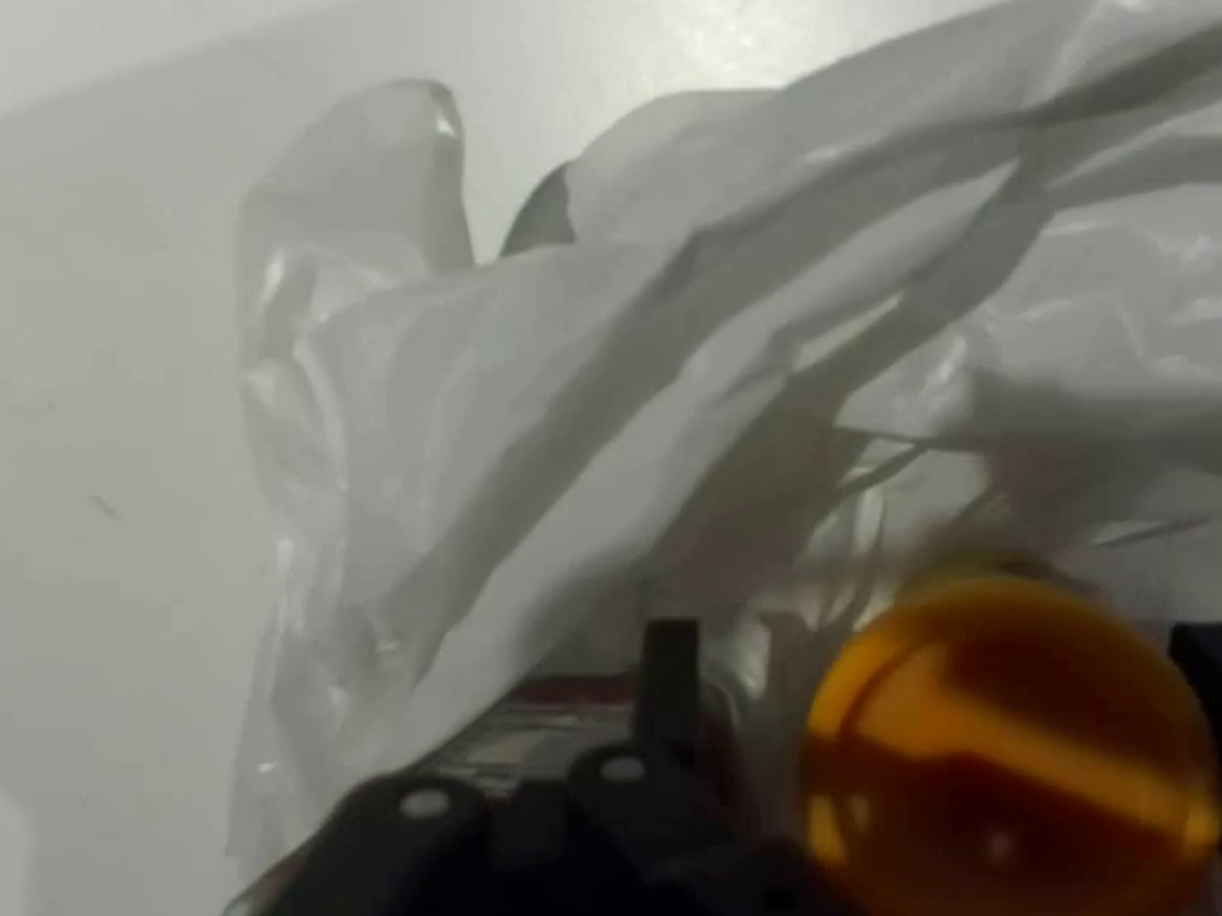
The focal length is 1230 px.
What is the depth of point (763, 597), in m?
0.202
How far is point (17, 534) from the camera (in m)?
0.246
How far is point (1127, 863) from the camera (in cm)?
14.5
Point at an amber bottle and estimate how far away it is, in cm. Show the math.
Position in the image: (1008, 764)
Opposite edges: (799, 754), (1216, 762)
Size in pixels = √((1216 − 799)² + (762 − 754)²) = 417 px
Physical size ≈ 4.9 cm
Depth = focal length × physical size / size in pixels = 1230 × 4.9 / 417 = 14.5 cm
